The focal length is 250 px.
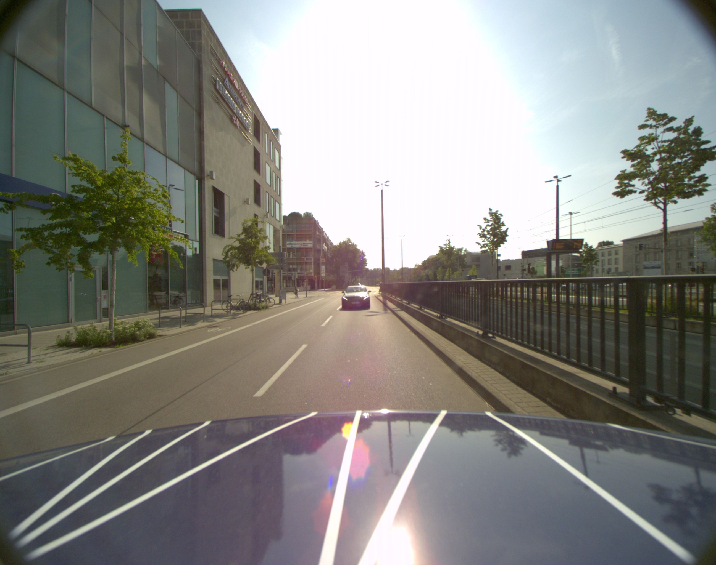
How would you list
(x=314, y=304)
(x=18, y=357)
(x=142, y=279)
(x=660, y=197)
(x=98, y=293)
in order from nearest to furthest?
1. (x=18, y=357)
2. (x=660, y=197)
3. (x=98, y=293)
4. (x=142, y=279)
5. (x=314, y=304)

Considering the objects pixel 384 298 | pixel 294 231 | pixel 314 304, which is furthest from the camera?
pixel 294 231

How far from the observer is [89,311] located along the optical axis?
10.4 meters

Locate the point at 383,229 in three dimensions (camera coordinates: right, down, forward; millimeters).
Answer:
(3196, -7454, 33314)

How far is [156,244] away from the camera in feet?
28.6

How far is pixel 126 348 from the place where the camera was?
294 inches

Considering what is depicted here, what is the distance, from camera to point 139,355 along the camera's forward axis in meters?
6.67

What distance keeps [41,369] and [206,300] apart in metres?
12.9

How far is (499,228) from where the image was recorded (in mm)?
17329

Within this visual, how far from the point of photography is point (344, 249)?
261 ft

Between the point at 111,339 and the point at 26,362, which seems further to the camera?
the point at 111,339

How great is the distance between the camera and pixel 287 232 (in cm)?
7131

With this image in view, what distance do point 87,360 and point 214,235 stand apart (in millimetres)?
14430

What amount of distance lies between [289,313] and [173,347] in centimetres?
766

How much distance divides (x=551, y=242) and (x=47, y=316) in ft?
74.1

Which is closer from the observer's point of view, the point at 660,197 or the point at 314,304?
the point at 660,197

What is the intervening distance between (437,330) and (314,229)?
6848cm

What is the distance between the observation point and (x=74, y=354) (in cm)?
671

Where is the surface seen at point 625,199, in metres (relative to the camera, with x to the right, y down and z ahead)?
(8.31, -2.69, 7.86)

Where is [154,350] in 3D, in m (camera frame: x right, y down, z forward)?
(-5.90, 1.87, 7.25)

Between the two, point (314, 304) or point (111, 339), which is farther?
point (314, 304)

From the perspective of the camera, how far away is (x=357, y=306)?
50.2ft

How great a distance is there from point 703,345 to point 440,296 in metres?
5.80
